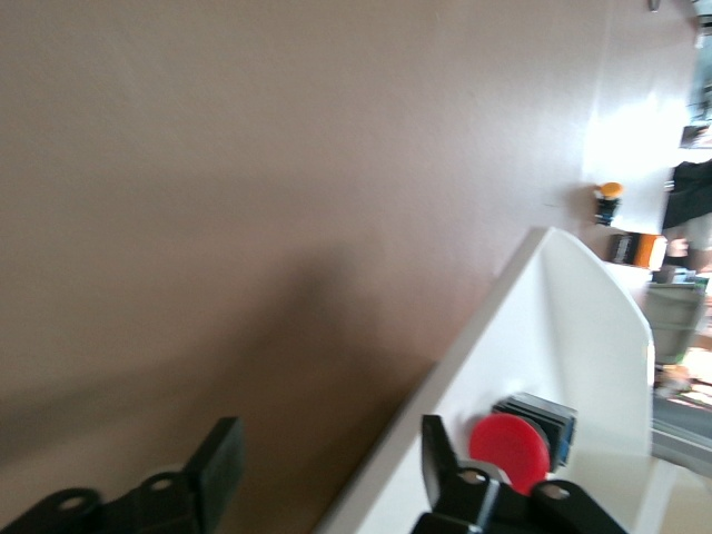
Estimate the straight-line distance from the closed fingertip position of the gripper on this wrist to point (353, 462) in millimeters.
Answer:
254

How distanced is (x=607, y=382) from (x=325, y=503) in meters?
0.254

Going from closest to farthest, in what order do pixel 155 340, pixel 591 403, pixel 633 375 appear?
pixel 155 340 < pixel 633 375 < pixel 591 403

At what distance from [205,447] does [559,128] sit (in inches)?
23.77

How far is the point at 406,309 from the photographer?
0.405m

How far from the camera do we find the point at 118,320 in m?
0.220

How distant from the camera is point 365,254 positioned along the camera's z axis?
0.347 m

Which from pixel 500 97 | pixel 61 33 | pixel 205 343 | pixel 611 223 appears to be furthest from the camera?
pixel 611 223

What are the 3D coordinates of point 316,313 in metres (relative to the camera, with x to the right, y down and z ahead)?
(-0.032, 0.031, 0.320)

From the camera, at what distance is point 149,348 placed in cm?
23.4

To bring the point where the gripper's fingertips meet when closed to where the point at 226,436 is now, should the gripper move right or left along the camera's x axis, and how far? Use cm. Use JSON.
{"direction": "left", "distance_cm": 3.3}

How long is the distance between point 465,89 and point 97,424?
1.277 feet

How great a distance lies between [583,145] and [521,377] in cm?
54.0

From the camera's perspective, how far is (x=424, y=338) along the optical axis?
0.438m

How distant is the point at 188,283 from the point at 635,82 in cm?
90.6

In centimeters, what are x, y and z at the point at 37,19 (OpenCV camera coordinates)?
(-13.1, -10.2, 17.4)

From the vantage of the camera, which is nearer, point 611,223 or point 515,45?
point 515,45

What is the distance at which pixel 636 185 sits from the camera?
0.969 m

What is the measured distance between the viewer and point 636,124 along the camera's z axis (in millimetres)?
865

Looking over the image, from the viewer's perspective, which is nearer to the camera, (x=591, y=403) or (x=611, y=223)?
(x=591, y=403)

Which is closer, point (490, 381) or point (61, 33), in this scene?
point (61, 33)

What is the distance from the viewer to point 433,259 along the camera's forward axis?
1.376 ft

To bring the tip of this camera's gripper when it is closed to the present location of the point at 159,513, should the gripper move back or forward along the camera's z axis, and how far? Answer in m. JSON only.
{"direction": "back", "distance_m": 0.067}

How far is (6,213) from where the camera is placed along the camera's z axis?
17.9 centimetres

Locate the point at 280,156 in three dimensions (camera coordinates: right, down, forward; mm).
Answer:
(-50, -73, 271)

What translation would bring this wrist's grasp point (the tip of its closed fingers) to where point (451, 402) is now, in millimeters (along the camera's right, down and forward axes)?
(51, -4, 28)

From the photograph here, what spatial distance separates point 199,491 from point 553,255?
214 mm
